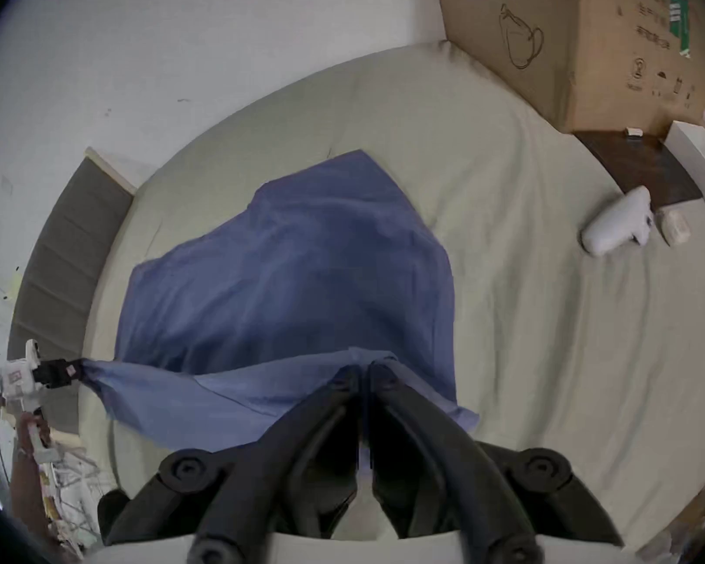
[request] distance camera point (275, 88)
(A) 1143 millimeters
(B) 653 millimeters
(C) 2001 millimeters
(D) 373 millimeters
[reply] B
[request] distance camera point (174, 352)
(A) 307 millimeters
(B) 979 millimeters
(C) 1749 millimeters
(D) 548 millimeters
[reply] A
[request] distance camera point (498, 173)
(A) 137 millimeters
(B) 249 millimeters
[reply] B
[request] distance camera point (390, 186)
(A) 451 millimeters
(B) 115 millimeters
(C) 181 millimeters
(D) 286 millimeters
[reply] D
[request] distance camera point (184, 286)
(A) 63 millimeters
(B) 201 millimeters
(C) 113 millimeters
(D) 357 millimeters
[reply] D
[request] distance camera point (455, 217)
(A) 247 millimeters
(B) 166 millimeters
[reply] A
